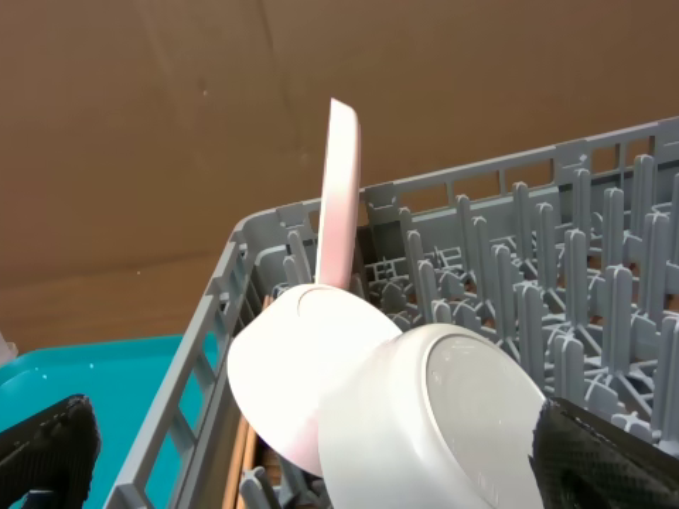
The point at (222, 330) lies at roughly 34.1 centimetres from the camera.
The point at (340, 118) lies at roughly 31.9 centimetres from the camera.
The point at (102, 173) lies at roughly 63.9 centimetres from the camera.
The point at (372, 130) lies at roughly 56.2 centimetres from the camera.
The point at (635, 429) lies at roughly 25.7 centimetres from the camera.
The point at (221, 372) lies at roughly 31.6 centimetres from the camera.
